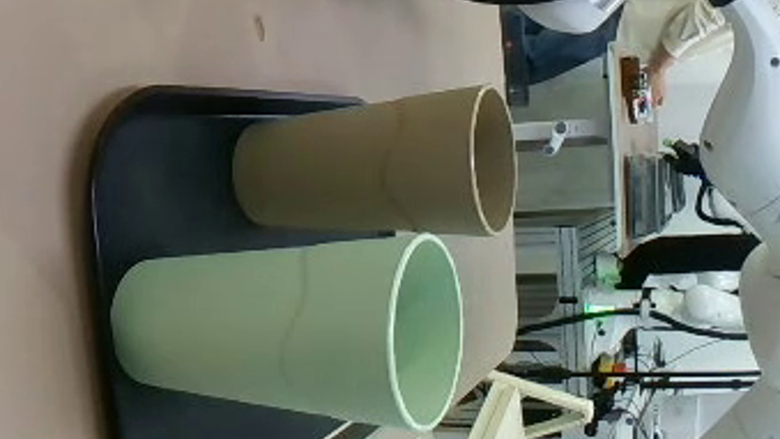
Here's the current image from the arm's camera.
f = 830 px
(1) The mint cup @ (346, 332) less wide than 14cm?
Solution: Yep
(2) how long the mint cup @ (346, 332) in real life
[cm]
Solution: 16.4cm
(3) What distance is the mint cup @ (346, 332) from the camera at in cm?
Solution: 31.7cm
